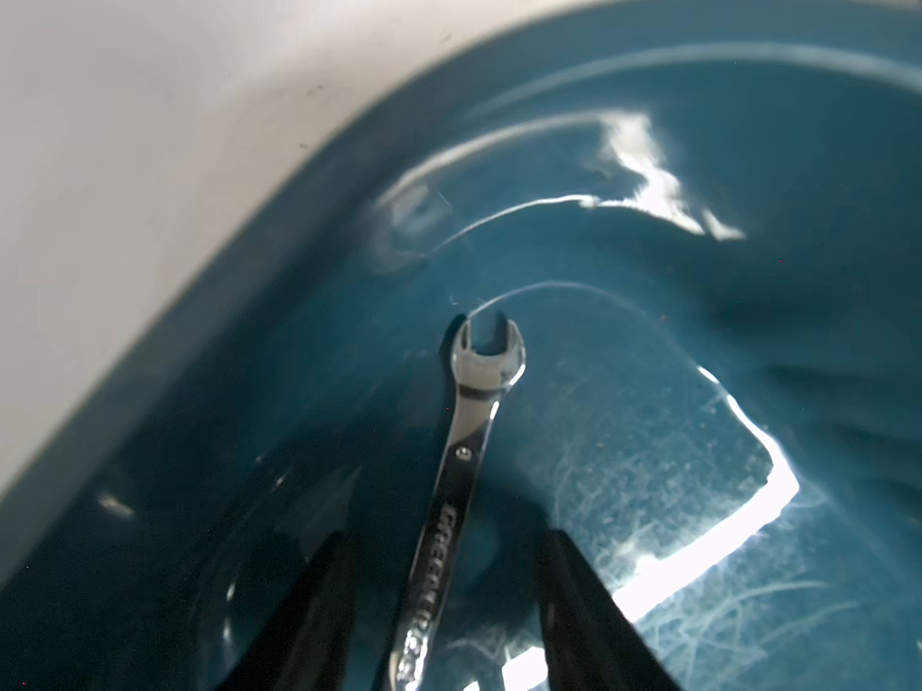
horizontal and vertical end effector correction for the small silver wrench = 1 cm to the right, 3 cm up
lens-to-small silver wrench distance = 10 cm
